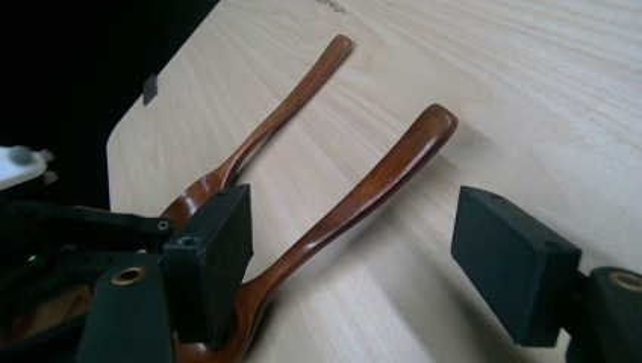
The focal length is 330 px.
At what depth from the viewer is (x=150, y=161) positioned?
0.983ft

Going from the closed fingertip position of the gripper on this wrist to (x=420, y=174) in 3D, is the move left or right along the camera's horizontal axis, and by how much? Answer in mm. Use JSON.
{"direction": "right", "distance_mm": 35}

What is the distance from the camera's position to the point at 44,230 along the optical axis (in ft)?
0.508

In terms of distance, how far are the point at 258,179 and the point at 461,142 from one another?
11.9cm

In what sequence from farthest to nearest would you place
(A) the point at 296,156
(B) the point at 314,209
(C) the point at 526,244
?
(A) the point at 296,156, (B) the point at 314,209, (C) the point at 526,244

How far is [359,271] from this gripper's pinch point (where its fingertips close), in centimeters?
4.5

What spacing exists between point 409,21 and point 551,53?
79 millimetres

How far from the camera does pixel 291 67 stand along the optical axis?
0.235 metres

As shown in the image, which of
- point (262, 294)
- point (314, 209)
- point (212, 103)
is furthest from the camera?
point (212, 103)

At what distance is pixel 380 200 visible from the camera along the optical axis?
5.41 inches

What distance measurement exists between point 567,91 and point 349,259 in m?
0.109

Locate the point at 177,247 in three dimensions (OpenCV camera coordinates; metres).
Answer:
(-0.029, 0.013, 0.066)

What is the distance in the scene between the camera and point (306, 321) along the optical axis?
0.481 ft

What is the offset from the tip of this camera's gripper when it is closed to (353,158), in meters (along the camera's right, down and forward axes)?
(0.008, -0.019, 0.057)

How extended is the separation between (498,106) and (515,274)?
9.0cm

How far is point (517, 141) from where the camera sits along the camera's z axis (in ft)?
0.418

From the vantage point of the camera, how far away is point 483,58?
0.493 ft

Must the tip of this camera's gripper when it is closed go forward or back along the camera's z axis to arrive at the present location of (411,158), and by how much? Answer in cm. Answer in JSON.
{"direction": "forward", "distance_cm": 2.0}

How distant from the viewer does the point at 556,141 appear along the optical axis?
0.392 feet

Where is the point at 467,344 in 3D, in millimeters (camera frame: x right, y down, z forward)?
(49, 55, 110)

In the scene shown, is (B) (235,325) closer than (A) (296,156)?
Yes

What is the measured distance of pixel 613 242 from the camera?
0.326 feet

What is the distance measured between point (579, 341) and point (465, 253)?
34mm

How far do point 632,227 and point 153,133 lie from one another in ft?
1.134

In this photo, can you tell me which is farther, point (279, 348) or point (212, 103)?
point (212, 103)

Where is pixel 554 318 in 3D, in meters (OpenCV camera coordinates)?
(0.048, 0.028, 0.066)
